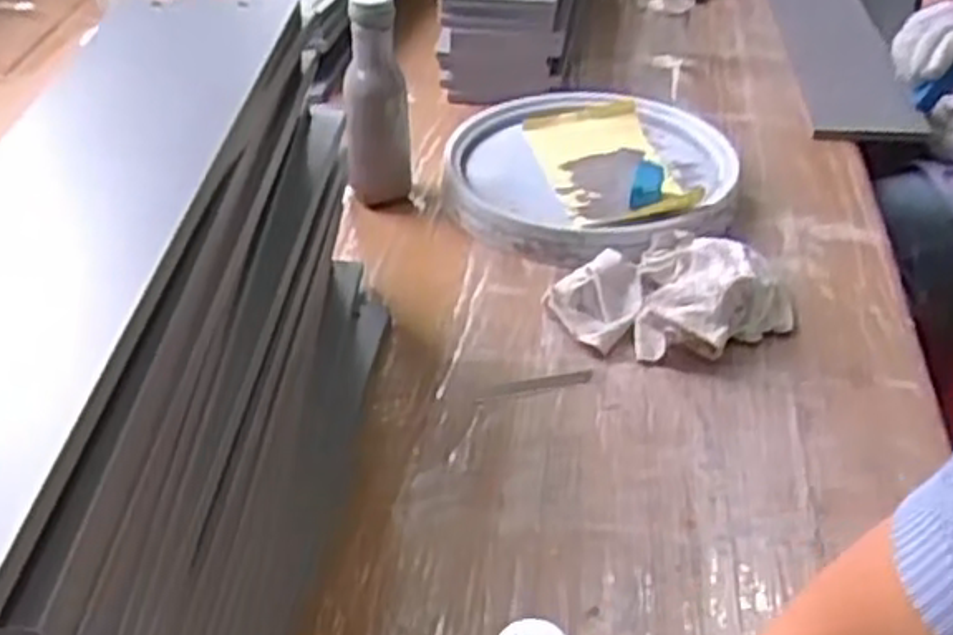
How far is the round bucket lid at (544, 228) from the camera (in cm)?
109.7
